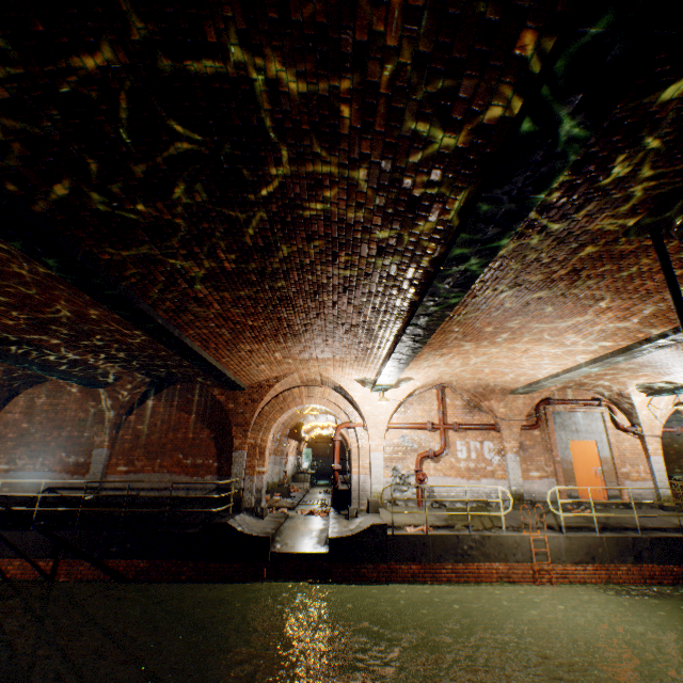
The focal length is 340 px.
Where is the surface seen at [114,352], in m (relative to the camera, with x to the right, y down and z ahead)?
(-6.39, 0.32, 9.62)

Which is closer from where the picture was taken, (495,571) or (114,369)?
(495,571)

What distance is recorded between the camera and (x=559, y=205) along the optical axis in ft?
11.6

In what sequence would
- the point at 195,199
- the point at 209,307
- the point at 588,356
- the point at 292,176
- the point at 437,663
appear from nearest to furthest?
1. the point at 292,176
2. the point at 195,199
3. the point at 209,307
4. the point at 588,356
5. the point at 437,663

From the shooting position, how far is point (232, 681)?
343 inches

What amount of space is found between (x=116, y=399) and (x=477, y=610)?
13.3m

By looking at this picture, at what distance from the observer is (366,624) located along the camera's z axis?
9148mm

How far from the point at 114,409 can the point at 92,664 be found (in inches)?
282

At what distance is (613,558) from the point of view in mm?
9711

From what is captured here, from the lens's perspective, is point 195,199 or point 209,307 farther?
point 209,307

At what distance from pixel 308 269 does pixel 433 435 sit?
9886 millimetres

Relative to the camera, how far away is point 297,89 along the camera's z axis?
8.71ft

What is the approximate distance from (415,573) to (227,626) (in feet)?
17.2

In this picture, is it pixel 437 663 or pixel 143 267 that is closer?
pixel 143 267

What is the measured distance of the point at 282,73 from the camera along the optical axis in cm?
255

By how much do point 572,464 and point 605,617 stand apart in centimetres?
466

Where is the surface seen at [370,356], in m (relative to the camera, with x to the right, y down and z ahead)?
(0.76, 0.40, 8.83)

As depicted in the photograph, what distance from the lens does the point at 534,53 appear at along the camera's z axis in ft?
7.01

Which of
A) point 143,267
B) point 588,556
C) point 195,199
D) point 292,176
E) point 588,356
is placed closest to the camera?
point 292,176

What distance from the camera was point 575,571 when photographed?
9648 millimetres

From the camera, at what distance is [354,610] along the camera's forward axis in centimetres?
924

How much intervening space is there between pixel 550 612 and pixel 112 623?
1177cm

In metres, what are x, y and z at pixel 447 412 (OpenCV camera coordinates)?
(4.12, 2.75, 13.24)
